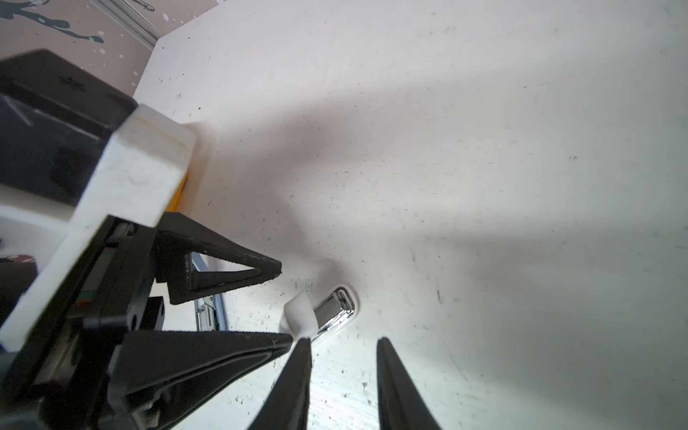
claw tip to the stapler @ (335,309) distance: 3.8 in
